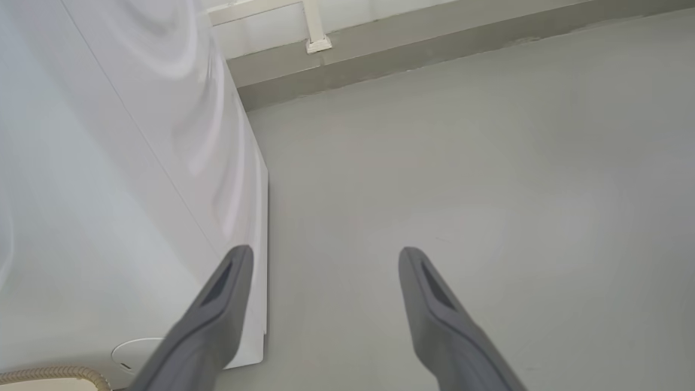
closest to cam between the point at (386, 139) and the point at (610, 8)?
The point at (386, 139).

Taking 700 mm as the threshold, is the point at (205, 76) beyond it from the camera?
No.

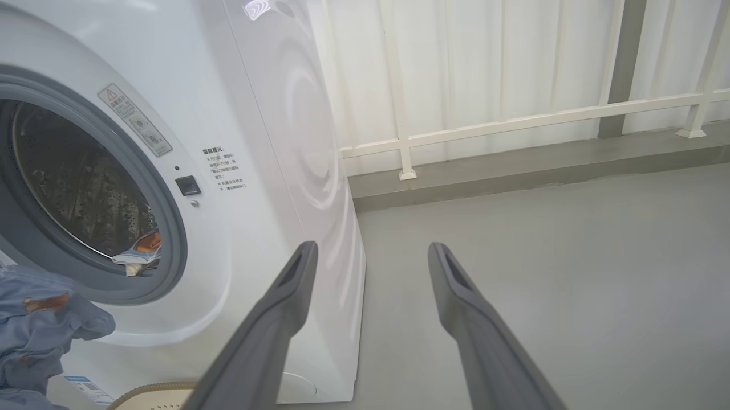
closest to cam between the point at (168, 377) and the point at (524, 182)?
The point at (168, 377).

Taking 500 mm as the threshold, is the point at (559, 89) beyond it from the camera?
Yes.

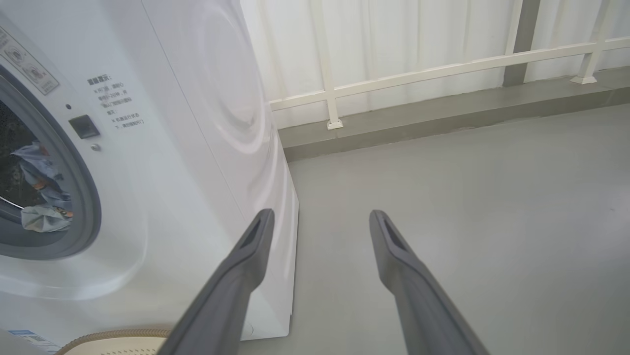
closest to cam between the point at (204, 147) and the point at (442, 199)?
The point at (204, 147).

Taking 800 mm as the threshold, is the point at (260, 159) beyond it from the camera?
No.

